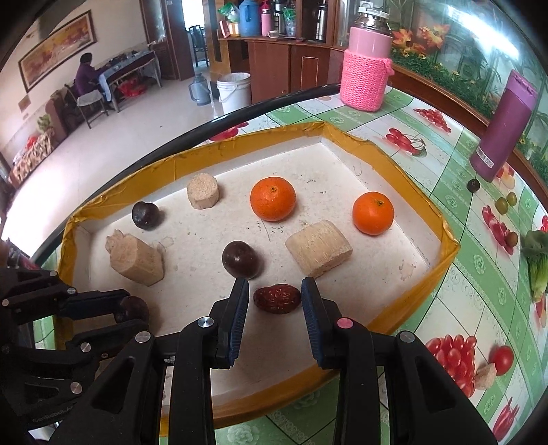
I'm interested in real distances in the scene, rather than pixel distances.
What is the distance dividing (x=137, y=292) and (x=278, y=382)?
12.5cm

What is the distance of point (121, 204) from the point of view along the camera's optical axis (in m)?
0.166

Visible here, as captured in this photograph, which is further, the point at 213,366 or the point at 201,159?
the point at 201,159

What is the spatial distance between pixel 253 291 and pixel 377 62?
0.338 m

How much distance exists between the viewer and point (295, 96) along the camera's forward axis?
11.61 inches

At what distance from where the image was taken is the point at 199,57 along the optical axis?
10.001 feet

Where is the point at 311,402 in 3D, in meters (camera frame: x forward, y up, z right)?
(0.100, -0.113, 0.026)

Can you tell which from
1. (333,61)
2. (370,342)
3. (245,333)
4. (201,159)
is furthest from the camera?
(333,61)

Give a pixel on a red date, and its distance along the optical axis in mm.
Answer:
(277, 299), 125 mm

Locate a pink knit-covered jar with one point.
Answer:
(366, 82)

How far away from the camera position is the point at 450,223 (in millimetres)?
169

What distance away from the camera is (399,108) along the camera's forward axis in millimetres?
318

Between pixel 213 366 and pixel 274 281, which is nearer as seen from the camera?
pixel 213 366

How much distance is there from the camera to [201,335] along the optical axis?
0.069 meters

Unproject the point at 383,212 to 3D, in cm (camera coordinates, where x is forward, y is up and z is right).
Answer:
(14.3, 1.2, 8.4)

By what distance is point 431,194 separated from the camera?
19.0cm

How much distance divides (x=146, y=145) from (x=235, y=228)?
193.0 centimetres

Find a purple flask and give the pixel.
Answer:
[503, 126]

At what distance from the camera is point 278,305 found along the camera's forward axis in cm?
12.5

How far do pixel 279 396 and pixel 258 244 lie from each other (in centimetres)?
11.1
